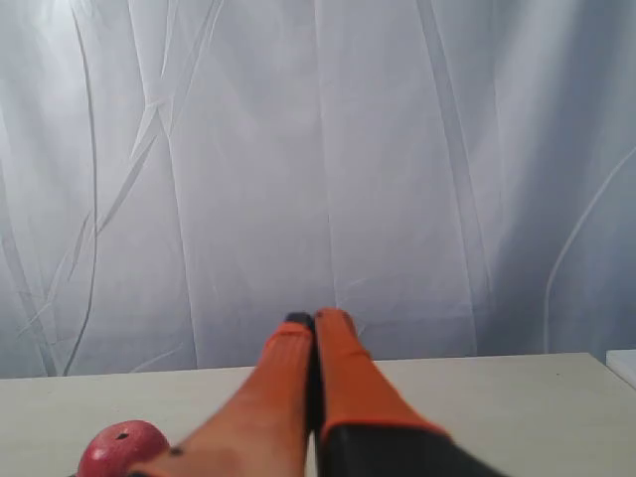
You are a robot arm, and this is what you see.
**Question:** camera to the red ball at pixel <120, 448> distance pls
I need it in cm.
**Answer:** Roughly 42.5cm

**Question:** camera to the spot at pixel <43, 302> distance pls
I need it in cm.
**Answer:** Roughly 86.5cm

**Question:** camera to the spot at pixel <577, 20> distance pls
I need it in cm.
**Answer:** Roughly 74.0cm

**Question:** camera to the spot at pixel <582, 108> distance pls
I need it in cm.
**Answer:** Roughly 76.6cm

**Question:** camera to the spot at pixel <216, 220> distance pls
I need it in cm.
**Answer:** Roughly 83.2cm

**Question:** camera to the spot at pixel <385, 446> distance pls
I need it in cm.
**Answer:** Roughly 6.5cm

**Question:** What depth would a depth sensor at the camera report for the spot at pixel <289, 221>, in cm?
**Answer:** Roughly 82.7cm

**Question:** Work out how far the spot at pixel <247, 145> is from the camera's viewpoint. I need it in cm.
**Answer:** Roughly 80.7cm

